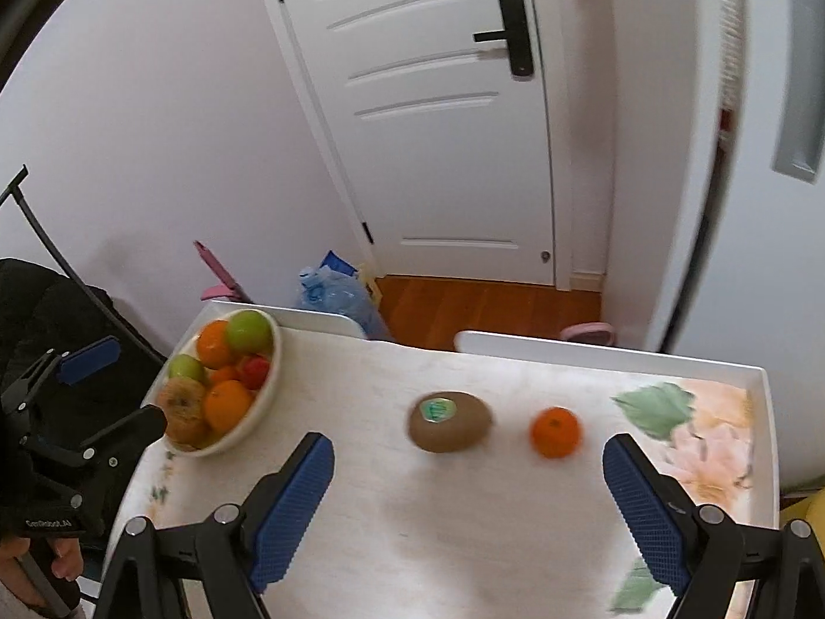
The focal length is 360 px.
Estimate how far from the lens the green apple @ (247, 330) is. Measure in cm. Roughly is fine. 33 centimetres
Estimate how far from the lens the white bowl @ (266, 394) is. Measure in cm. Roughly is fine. 31 centimetres
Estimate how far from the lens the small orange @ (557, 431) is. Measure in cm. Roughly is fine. 24 centimetres
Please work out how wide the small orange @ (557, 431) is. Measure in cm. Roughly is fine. 4 centimetres
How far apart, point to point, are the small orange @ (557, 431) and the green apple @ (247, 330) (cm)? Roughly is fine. 32 centimetres
